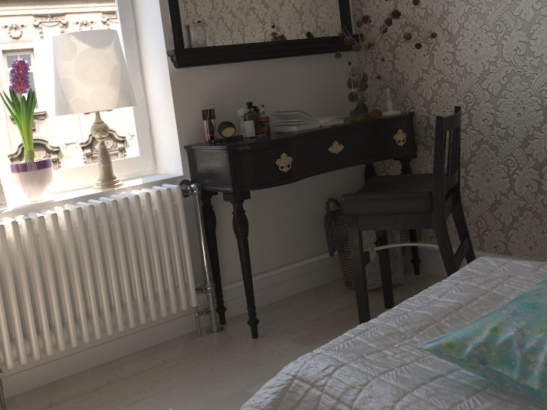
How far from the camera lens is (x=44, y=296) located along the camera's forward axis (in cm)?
252

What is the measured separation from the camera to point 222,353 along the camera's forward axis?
2.71 m

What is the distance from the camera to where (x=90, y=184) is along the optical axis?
9.68 ft

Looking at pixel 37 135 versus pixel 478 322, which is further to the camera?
pixel 37 135

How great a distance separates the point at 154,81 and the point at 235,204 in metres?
0.72

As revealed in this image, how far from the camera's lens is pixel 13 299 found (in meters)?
2.37

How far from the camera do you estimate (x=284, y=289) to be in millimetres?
3290

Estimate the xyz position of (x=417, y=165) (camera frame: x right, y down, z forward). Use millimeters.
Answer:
(718, -196, 3315)

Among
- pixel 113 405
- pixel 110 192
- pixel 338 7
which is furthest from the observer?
pixel 338 7

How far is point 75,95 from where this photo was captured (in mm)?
2588

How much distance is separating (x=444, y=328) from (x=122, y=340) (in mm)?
1750

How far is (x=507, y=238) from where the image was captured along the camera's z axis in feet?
9.82

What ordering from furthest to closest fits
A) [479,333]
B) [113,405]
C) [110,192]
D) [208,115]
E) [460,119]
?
1. [208,115]
2. [110,192]
3. [460,119]
4. [113,405]
5. [479,333]

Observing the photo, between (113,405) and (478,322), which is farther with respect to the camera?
(113,405)

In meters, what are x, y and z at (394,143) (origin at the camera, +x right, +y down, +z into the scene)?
(0.56, -0.29, 3.09)

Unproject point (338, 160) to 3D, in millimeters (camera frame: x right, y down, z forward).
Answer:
(291, -199, 2959)

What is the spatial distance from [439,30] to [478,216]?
2.87 ft

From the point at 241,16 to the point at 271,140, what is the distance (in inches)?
28.9

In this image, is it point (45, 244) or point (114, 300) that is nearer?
point (45, 244)

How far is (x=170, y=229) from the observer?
8.99 feet

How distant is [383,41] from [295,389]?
2389mm

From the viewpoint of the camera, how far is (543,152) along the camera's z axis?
2.75 metres

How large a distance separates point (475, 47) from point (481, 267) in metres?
1.56
